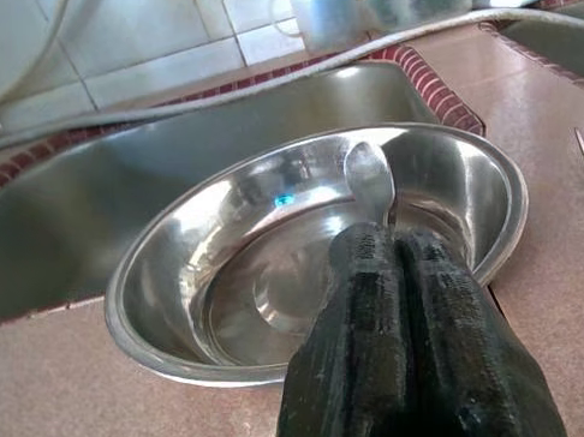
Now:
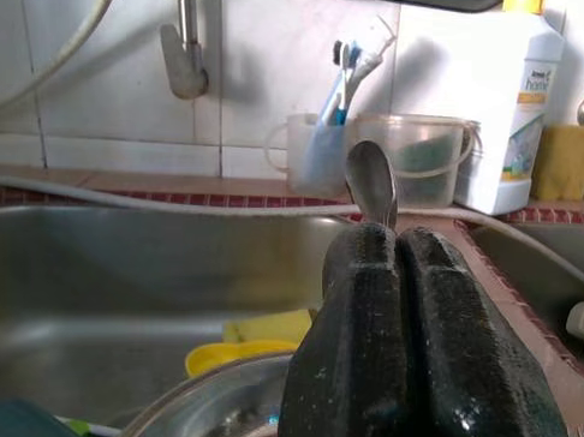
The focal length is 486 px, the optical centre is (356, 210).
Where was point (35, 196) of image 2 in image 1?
[93, 131]
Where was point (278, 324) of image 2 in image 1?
hidden
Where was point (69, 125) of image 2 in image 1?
[98, 62]
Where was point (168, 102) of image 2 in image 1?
[172, 8]
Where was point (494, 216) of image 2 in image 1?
[524, 6]
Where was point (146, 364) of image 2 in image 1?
hidden
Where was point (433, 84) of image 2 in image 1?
out of view
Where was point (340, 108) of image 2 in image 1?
out of view
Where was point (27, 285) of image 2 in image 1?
[117, 209]
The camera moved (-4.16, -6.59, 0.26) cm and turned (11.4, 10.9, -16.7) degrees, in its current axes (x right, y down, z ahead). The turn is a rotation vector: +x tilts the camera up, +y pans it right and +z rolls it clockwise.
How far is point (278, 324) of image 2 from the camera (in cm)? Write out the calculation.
In image 1: hidden, so can't triangulate
Estimated depth: about 51.3 cm
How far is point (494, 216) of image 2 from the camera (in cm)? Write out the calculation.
In image 1: (524, 6)
Lens distortion: small
With the camera's turn undone = (524, 6) rotated by (-11.4, -10.9, 16.7) degrees = (453, 156)
Disparity in y = 156 - 216 = -60 px
Pixels from centre = 156 - 210 = -54 px
Depth = (focal length * move down - pixels from centre * move ahead) / disparity = (486 * (-6.59) - (-54) * 0.26) / (-60) = (-3202.74 - (-14.04)) / (-60) = -3188.7 / (-60) = 53.1 cm
